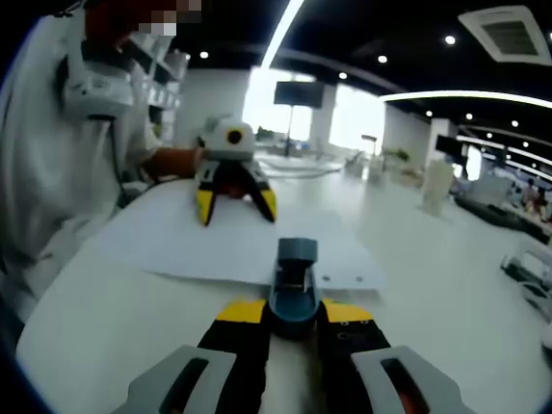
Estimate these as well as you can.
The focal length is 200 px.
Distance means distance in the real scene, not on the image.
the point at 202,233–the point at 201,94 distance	495.7 centimetres
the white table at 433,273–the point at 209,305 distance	22.1 centimetres
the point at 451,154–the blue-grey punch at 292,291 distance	446.5 centimetres
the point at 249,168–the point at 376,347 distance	29.3 centimetres
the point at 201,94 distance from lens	405.8 centimetres
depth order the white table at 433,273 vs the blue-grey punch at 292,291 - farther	the white table
